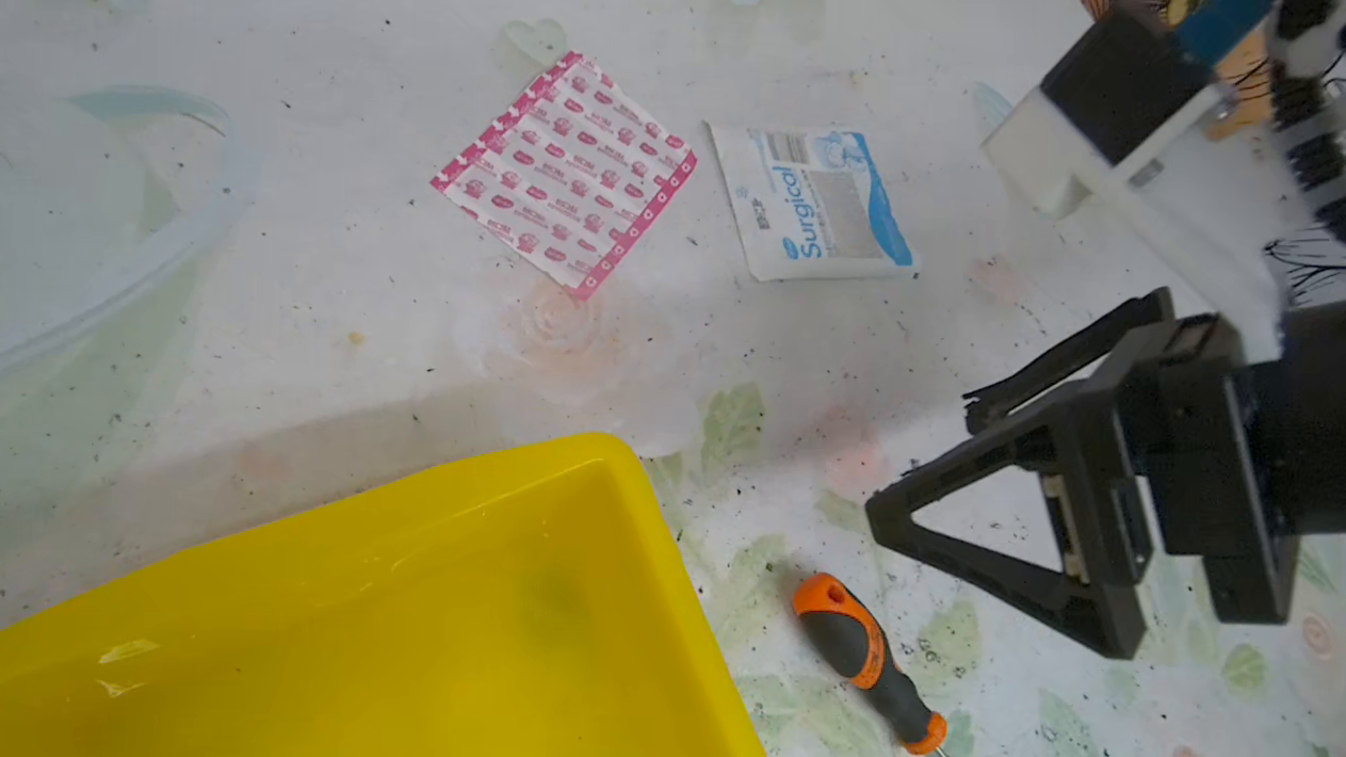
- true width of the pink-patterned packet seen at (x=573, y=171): 0.086 metres
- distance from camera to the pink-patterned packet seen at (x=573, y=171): 0.354 metres
